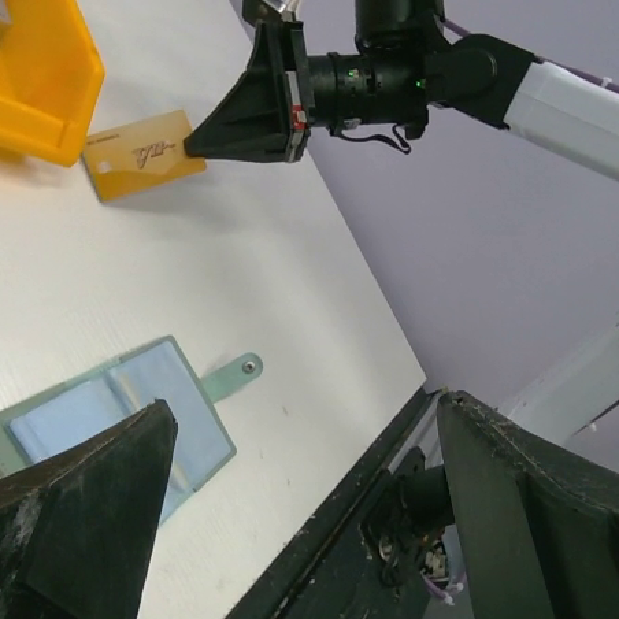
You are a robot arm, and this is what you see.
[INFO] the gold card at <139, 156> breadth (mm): 50
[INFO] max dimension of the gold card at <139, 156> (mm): 74
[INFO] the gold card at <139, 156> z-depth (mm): 417
